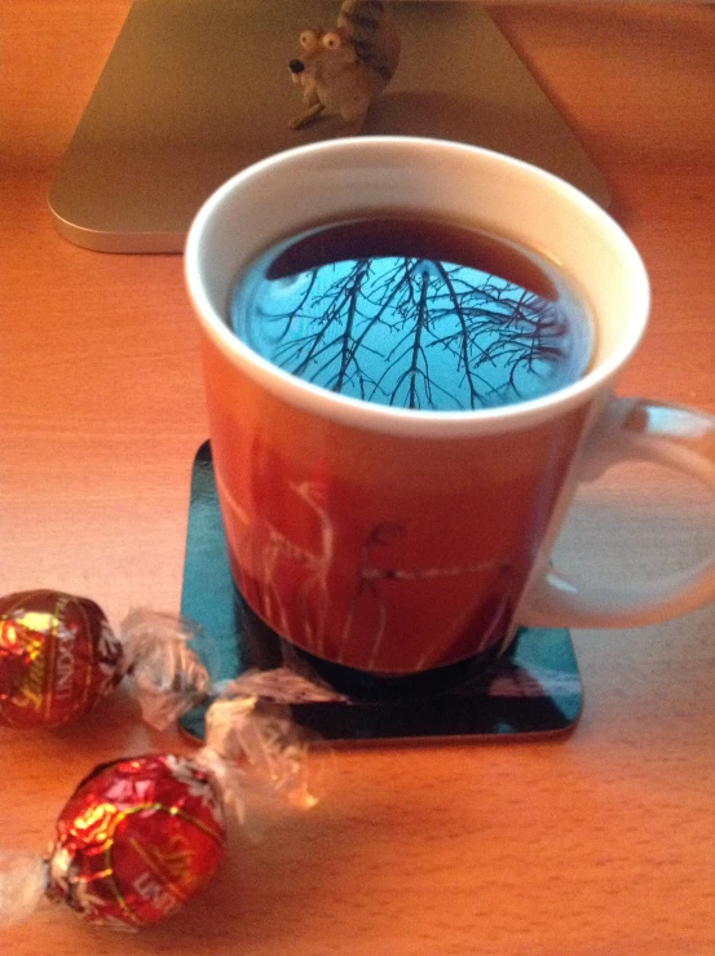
[INFO] distance from the twisted wrapper end at pixel (163, 665) to the teal square coaster at pixel (379, 709): 44 millimeters
[INFO] real distance pixel (179, 645) to pixel (617, 260): 114 millimeters
[INFO] the twisted wrapper end at pixel (163, 665) range from camera: 259 millimeters
[INFO] 3D distance between the red foil wrapped chocolate truffle at pixel (137, 840) and the dark tea in mug at pixel (414, 315): 121 millimeters
